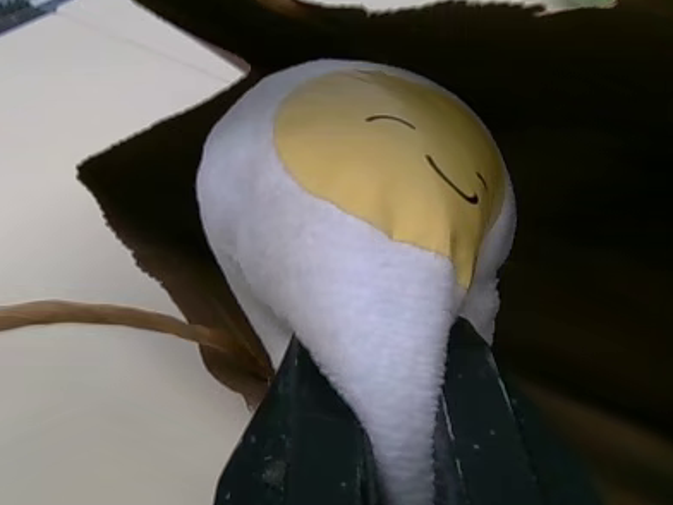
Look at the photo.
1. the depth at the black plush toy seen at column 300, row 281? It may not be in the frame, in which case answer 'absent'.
absent
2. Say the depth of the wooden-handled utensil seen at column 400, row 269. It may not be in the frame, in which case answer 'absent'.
absent
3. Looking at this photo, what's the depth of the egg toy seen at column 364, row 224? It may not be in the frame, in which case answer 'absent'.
About 7.4 cm.
